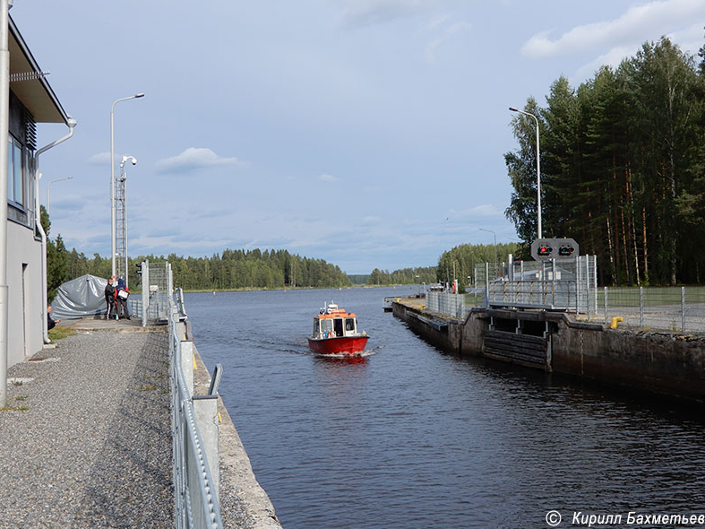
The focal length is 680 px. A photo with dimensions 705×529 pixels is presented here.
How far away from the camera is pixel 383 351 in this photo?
121 feet

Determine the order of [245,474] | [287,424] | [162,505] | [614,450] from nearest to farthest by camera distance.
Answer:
[162,505], [245,474], [614,450], [287,424]

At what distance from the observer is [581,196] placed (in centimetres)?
5343

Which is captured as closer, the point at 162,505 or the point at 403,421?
the point at 162,505

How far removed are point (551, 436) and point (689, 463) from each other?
3.27 m

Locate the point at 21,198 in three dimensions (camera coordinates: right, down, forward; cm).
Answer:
(-934, -186, 1922)

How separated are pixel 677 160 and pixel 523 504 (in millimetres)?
38342

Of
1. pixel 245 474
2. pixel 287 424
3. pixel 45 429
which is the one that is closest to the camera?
pixel 245 474

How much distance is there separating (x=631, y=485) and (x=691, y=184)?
1366 inches

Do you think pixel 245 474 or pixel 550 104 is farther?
pixel 550 104

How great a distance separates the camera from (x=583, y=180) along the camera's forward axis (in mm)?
55213

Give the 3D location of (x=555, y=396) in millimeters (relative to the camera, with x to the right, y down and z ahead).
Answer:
(6169, 4009, 20597)

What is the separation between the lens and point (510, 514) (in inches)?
420

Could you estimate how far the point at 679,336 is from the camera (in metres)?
17.8

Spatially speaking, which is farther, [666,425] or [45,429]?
[666,425]

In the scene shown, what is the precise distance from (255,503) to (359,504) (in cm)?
462

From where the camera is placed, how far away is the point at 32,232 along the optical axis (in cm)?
1991

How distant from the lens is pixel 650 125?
1747 inches

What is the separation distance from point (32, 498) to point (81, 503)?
1.82ft

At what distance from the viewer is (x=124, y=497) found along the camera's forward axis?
6508mm

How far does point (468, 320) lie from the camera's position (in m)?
33.2

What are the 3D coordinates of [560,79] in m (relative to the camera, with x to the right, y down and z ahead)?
(18.62, -16.57, 60.84)

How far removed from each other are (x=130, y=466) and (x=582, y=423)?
12.4 meters
